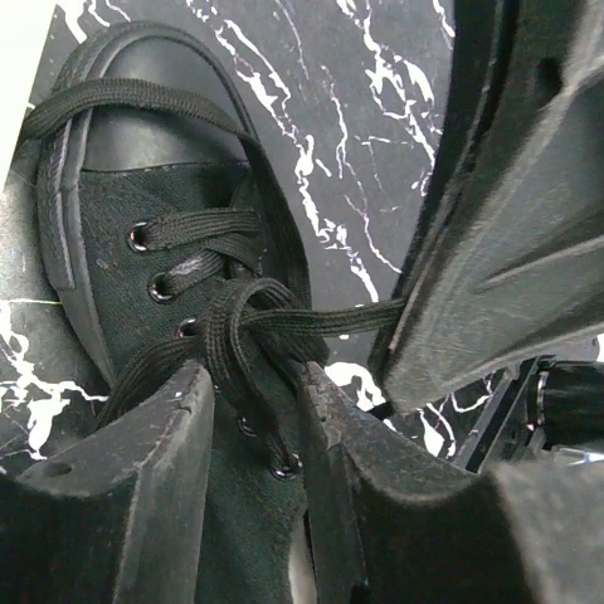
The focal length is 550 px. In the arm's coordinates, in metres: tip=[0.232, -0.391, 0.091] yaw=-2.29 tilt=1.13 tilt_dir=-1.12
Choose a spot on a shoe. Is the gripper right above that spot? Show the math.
Shoe: pixel (173, 252)
Spot straight below the gripper: (251, 372)
Gap right in the picture: about -0.012 m
Gap up in the picture: about 0.035 m
Picture right, in the arm's axes = (cos(yaw), sin(yaw)) = (cos(-2.29), sin(-2.29)) = (-0.659, -0.752)
Picture up, in the arm's axes = (-sin(yaw), cos(yaw)) = (0.752, -0.659)
Move = gap right * picture right + gap up * picture up = -0.012 * (-0.659, -0.752) + 0.035 * (0.752, -0.659) = (0.034, -0.014) m
New position = tip + move = (0.232, -0.391) + (0.034, -0.014) = (0.266, -0.405) m
Distance to move = sqrt(0.034^2 + (-0.014)^2) = 0.037 m
Lined up (within 0.02 m)? 0.037 >= 0.02, so no
